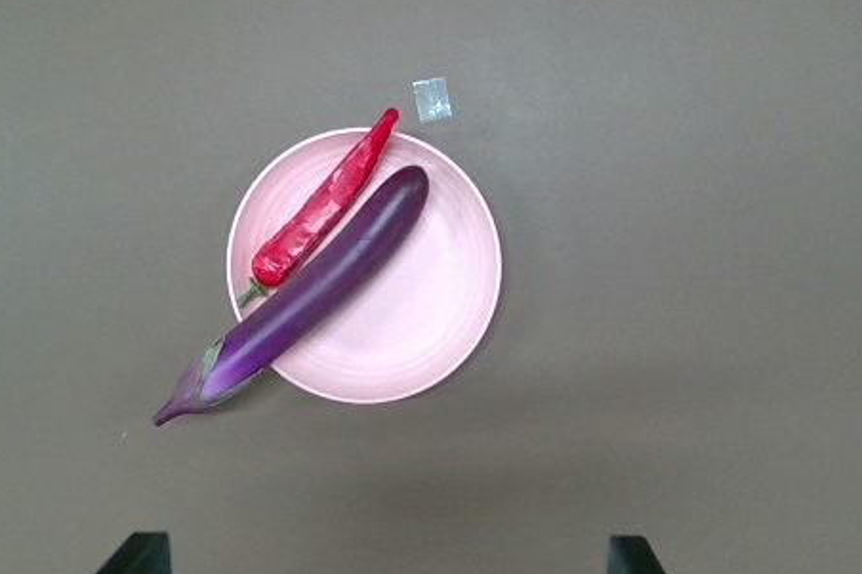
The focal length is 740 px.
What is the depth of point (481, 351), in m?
0.553
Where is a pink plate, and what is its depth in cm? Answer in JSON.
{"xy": [418, 319], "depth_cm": 54.5}
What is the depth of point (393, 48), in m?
0.544
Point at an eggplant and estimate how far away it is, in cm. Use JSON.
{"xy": [367, 243], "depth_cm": 50.2}
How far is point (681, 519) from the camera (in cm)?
55.2
